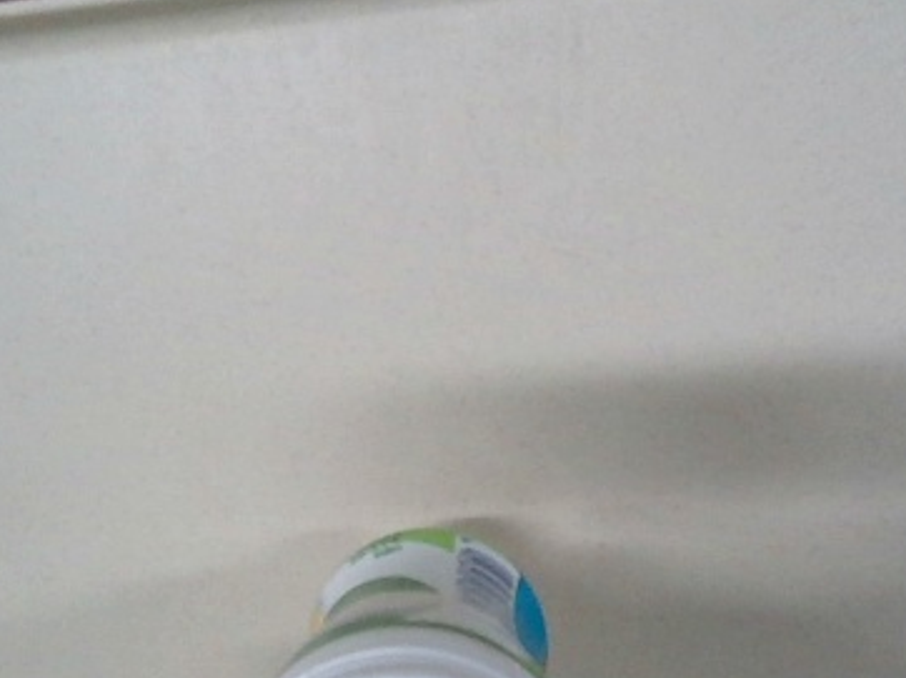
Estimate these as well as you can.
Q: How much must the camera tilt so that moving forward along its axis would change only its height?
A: 7°
